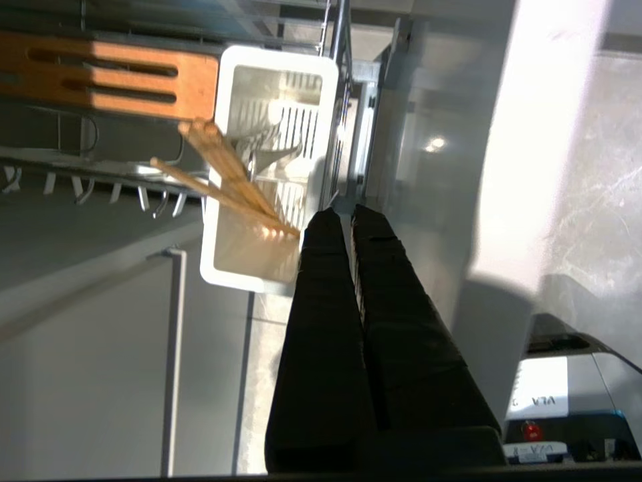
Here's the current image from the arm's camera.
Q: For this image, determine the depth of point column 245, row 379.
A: 92.6 centimeters.
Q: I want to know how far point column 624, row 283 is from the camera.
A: 83.4 centimeters.
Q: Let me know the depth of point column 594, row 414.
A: 63.8 centimeters.
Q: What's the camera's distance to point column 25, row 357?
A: 26.2 centimeters.
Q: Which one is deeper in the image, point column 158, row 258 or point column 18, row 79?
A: Point column 158, row 258.
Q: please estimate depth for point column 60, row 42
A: 31.6 centimeters.
